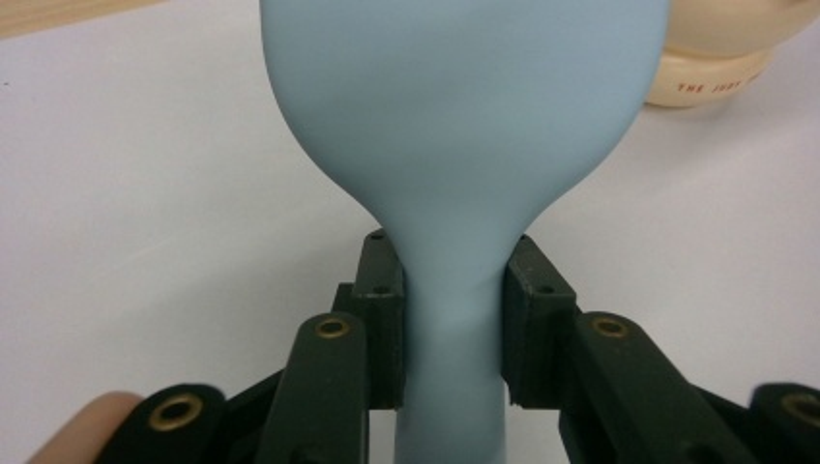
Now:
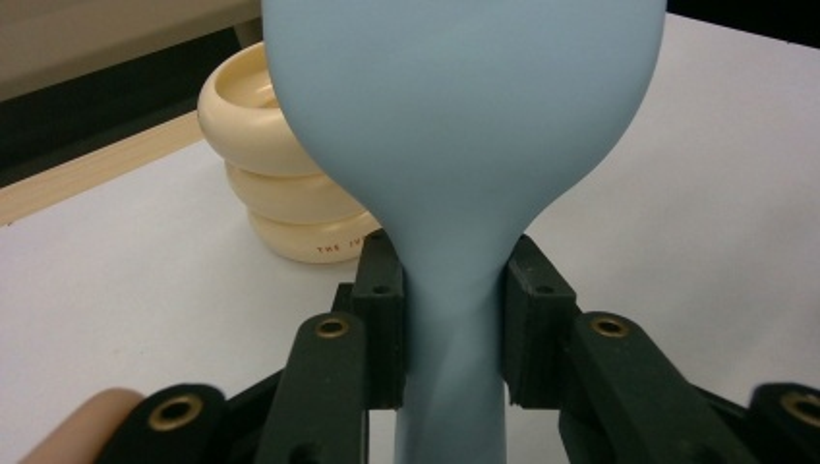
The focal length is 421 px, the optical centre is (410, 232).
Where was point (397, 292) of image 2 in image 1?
on the gripper
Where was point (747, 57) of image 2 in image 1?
out of view
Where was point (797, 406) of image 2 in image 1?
on the gripper
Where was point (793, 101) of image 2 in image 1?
out of view
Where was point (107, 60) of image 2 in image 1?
out of view
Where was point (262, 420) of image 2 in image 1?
on the gripper
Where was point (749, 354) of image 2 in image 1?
out of view
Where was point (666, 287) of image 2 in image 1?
out of view
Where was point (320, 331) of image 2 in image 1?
on the gripper
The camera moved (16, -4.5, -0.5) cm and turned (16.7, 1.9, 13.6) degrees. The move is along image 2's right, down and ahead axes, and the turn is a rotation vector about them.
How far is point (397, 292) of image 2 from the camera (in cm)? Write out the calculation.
Match in image 1: it moves with the camera, so can't triangulate
Estimated depth ≈ 7.6 cm
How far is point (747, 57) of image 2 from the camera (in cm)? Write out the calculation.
Match in image 1: out of view, so can't triangulate
Estimated depth ≈ 37.1 cm
